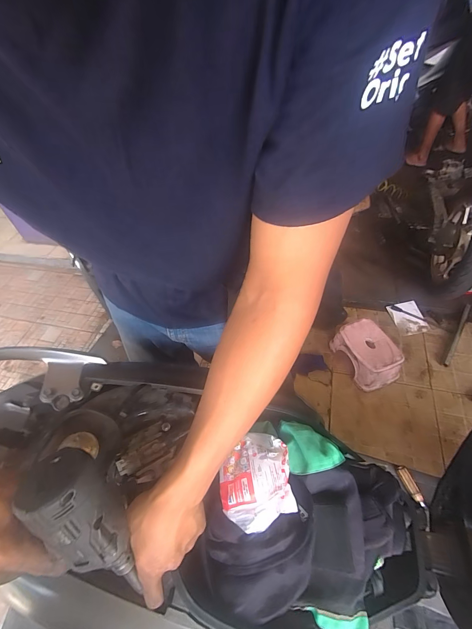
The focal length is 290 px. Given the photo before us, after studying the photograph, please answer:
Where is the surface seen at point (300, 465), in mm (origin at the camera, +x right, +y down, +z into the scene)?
(95, 227, 413)

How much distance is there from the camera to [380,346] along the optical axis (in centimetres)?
121.4

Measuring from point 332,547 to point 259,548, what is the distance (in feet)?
0.332

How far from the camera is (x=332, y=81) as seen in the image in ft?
0.518

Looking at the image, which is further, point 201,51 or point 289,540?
point 289,540

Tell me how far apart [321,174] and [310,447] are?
1.217ft

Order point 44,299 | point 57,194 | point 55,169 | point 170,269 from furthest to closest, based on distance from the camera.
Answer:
point 44,299
point 170,269
point 57,194
point 55,169

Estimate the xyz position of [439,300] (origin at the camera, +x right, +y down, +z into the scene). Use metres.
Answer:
(1.045, -0.059, 1.506)

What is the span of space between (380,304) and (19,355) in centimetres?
152.5

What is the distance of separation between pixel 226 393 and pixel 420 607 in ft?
2.475

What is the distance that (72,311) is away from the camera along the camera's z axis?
63.74 inches

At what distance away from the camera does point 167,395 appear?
1.578 ft

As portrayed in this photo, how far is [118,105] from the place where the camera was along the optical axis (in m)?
0.163

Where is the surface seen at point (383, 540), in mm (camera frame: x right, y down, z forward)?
(204, 316, 379)

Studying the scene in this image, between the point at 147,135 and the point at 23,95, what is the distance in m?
0.066

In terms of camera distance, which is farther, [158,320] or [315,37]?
[158,320]

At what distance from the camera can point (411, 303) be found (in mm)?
1470

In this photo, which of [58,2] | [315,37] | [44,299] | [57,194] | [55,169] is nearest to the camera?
[58,2]

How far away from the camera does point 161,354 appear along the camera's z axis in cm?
68.4

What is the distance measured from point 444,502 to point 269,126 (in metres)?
0.602

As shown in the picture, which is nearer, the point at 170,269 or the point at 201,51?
the point at 201,51

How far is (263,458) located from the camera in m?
0.398

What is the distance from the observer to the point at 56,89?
159 mm
